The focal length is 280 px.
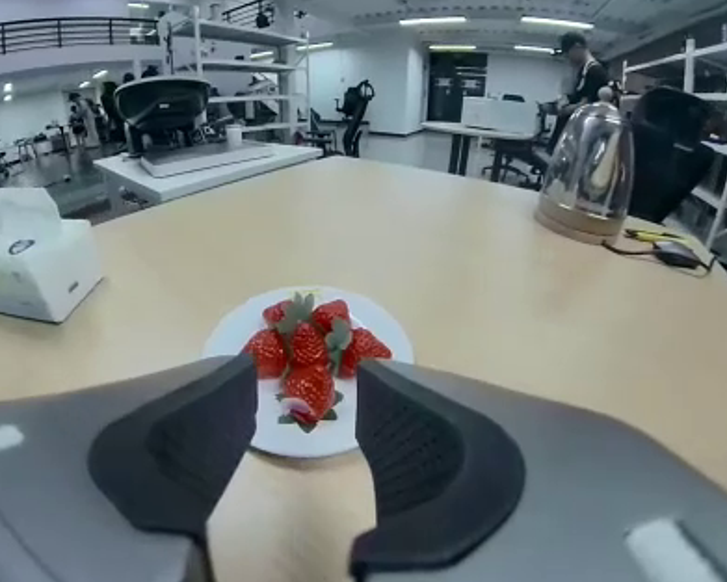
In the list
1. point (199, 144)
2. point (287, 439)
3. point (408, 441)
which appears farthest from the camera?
point (199, 144)

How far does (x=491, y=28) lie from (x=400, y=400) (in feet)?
20.501

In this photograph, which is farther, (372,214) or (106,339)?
(372,214)

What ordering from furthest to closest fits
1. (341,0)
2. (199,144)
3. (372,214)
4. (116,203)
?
(341,0) > (116,203) > (199,144) > (372,214)

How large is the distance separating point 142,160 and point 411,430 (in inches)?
38.65

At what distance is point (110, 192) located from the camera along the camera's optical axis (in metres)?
0.865

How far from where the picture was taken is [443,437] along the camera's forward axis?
0.076 meters

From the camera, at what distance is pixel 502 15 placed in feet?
10.373

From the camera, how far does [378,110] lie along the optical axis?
4451 mm

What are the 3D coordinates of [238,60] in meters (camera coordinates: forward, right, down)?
(2.252, -1.341, -2.556)

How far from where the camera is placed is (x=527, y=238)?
15.91 inches

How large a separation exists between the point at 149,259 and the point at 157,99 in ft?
1.757

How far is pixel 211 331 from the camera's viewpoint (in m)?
0.222

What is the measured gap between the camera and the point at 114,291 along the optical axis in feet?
0.779

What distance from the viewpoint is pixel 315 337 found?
192 mm

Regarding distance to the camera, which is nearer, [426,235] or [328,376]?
[328,376]

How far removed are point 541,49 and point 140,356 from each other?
6414 millimetres

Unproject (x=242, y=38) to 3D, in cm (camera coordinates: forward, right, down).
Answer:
(228.2, -137.2, -300.1)

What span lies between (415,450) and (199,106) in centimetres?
89.3

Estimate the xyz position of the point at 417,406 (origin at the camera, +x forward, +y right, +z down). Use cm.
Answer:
(8.5, 1.6, 3.4)

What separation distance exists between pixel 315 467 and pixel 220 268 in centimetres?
23.2

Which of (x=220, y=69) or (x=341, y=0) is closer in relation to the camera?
(x=220, y=69)

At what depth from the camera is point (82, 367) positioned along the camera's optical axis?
0.163m
